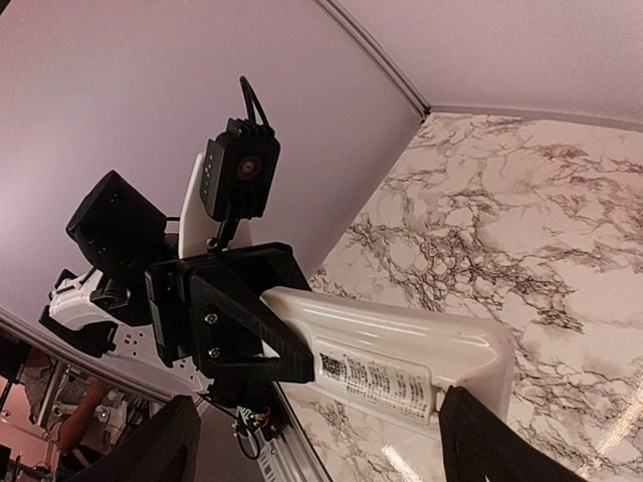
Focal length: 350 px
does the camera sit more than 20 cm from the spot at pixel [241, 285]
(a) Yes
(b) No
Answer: (b) No
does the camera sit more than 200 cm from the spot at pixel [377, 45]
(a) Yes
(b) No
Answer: (b) No
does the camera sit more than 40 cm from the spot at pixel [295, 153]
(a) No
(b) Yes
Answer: (b) Yes
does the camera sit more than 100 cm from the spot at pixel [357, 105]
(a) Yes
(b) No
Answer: (b) No
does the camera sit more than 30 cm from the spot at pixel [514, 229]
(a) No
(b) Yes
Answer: (b) Yes
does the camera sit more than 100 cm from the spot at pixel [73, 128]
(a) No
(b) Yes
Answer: (a) No
